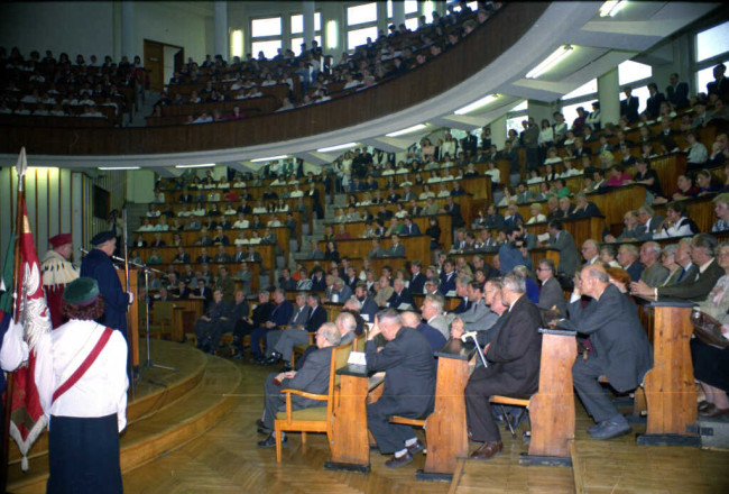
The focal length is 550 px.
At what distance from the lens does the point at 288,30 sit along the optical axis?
21234mm

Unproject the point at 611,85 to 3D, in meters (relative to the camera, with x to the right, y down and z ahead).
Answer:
(5.37, -3.49, 11.87)

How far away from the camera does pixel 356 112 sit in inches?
444

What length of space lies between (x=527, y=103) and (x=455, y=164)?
15.2 ft

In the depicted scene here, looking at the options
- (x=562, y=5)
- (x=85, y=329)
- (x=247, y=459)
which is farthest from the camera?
(x=562, y=5)

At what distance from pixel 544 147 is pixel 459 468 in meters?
8.68

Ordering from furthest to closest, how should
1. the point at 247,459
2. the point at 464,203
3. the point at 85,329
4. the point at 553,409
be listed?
the point at 464,203, the point at 247,459, the point at 553,409, the point at 85,329

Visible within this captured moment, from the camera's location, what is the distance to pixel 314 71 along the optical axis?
1527 cm

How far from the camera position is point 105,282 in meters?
4.33

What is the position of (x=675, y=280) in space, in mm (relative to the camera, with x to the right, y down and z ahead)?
(2632, 280, 4625)

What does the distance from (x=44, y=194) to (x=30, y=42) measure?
18.8 ft

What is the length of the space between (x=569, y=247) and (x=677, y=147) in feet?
8.85

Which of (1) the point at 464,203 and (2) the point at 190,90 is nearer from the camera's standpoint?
(1) the point at 464,203

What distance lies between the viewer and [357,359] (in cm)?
407

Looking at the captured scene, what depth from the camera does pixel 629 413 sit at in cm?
434

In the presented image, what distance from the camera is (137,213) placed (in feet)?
51.6

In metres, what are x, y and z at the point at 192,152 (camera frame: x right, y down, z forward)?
(-4.16, -2.29, 13.23)

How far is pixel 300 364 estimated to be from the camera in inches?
184

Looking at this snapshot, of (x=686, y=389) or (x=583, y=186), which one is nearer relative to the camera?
(x=686, y=389)

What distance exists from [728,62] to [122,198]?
15549mm

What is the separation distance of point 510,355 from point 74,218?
500 inches

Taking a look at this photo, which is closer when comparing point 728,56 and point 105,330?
point 105,330

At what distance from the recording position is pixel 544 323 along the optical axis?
152 inches
